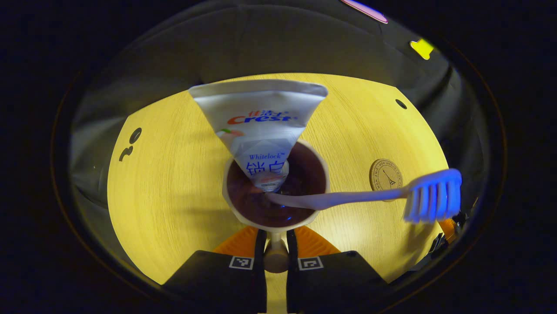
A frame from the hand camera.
[INFO] the surface at [206, 82] rearward offset from the surface at [340, 213]: 8.9 centimeters.
[INFO] estimated depth of the surface at [171, 117]: 23.2 centimeters.
[INFO] the surface at [330, 151] distance from viewpoint: 20.9 centimeters.
[INFO] the surface at [232, 68] distance from viewpoint: 23.8 centimeters.
[INFO] camera depth of the surface at [377, 158]: 20.8 centimeters.
